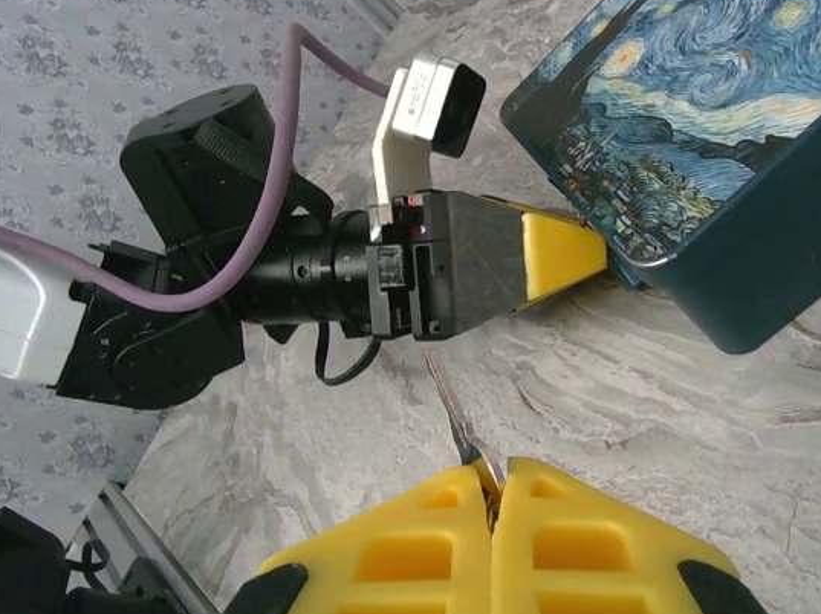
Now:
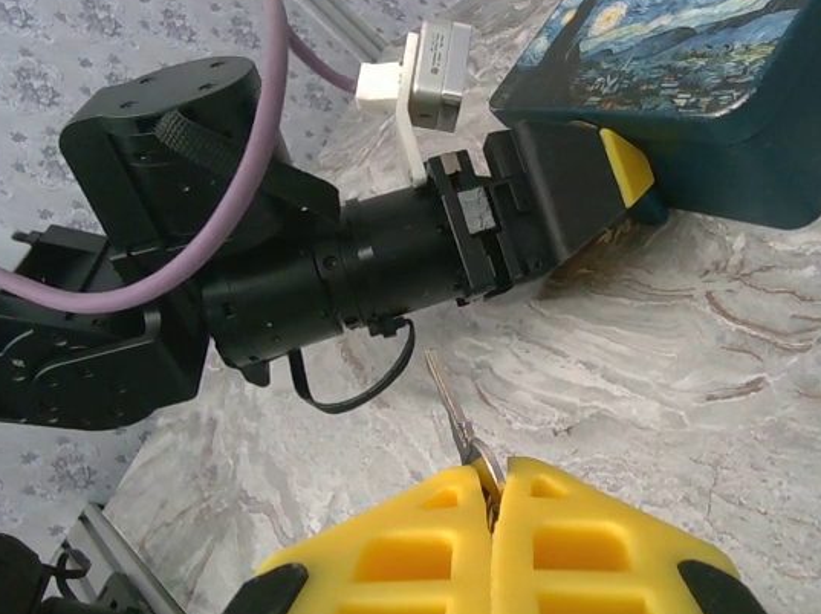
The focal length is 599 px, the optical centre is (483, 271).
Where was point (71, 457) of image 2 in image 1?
[89, 436]
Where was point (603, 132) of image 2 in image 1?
moved
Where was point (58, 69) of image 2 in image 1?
[65, 37]
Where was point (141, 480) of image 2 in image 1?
[161, 462]
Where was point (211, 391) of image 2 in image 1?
[230, 374]
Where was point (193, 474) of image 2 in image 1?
[215, 460]
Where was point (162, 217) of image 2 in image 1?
moved
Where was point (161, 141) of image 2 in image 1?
[201, 146]
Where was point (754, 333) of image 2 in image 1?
out of view
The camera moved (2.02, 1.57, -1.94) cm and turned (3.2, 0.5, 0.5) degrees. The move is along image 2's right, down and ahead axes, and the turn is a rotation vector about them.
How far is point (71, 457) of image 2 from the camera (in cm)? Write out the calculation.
Match in image 1: (89, 436)
Lens distortion: small
Without the rotation = (89, 436) rotated by (-3.2, -0.5, -0.5) degrees = (76, 477)
Parallax in y = 477 - 457 = 20 px
Pixels from centre = 477 - 271 = 206 px
Depth = (focal length * move down - pixels from centre * move ahead) / parallax = (599 * 1.57 - 206 * (-1.94)) / 20 = (940.43 - (-399.64)) / 20 = 1340.07 / 20 = 67.0 cm
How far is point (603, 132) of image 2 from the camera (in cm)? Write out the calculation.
Match in image 1: it moved, so can't triangulate
Depth by eye ≈ 25.1 cm
